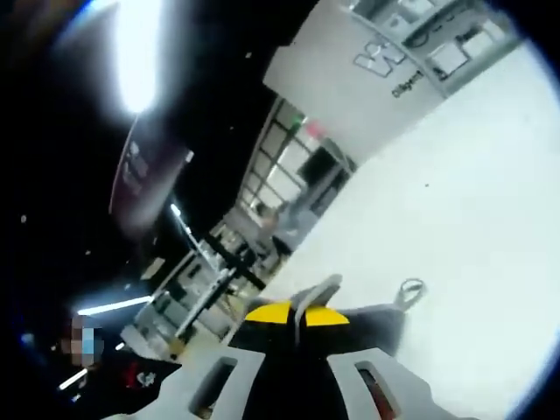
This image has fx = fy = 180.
- Estimate the distance between the camera and the surface at (235,269). Reply in plain English.
- Close to 60cm.
- what's the gap in depth from the surface at (371,257) to the surface at (312,80)
Reply in plain English.
- Around 188cm, I think.
- Does the surface at (156,343) lie farther from the camera than the surface at (143,167)?
- Yes.
- The surface at (301,288) is less than 60cm from camera, true?
- Yes.
- Estimate the distance between the camera and the surface at (332,203). Reply in plain English.
- Around 76cm.
- Could you tell me how far apart the surface at (143,167) and the surface at (312,80) really are? Reply in plain English.
- Approximately 257cm.
- Compute the norm of the vector from the surface at (301,288) to the surface at (332,203). Reply in plain English.
- It's about 48cm.
